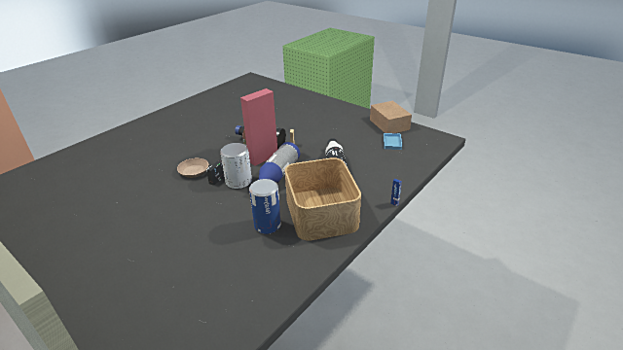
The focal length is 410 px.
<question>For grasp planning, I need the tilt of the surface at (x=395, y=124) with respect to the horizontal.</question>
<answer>90 deg</answer>
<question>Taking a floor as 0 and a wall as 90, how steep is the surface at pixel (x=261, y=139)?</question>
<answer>90 deg</answer>
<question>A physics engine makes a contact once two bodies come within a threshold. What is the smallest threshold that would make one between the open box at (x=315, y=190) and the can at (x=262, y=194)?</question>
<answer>30 millimeters</answer>
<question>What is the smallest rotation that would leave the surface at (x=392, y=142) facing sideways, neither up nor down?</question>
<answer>85 deg</answer>
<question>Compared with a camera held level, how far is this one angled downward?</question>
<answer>35 deg</answer>
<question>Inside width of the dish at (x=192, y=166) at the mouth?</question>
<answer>87 millimeters</answer>
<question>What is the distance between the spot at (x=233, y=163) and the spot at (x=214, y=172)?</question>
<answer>87 millimeters</answer>
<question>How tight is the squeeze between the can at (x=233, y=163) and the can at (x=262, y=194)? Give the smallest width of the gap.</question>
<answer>142 millimeters</answer>
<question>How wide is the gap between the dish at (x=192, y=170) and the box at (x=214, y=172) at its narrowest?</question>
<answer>36 millimeters</answer>
